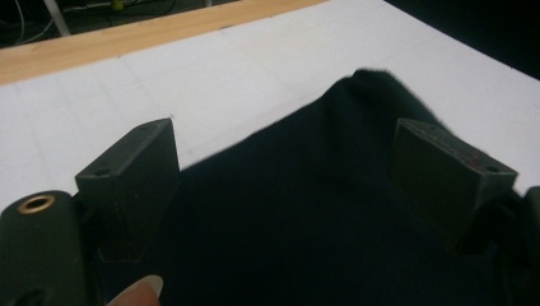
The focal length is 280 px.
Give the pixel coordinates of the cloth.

(287, 217)

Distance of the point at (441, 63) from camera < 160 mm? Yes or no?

no

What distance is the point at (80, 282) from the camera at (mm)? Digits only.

46

